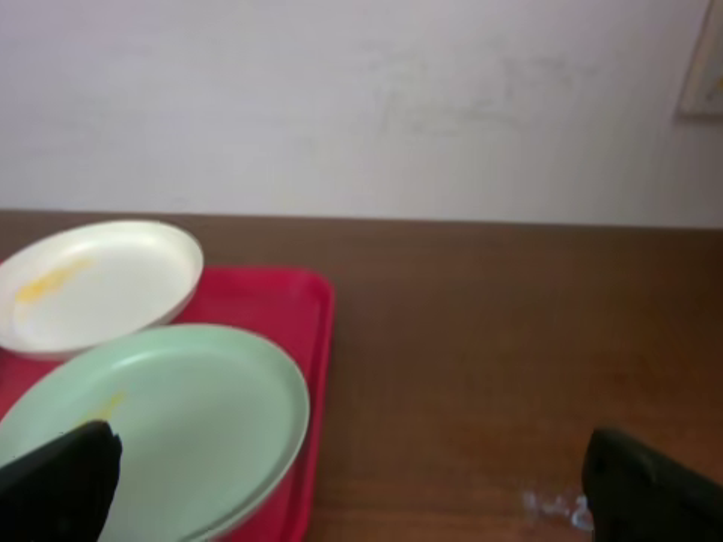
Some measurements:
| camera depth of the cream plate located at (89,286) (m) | 0.454 |
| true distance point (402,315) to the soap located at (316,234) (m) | not found |
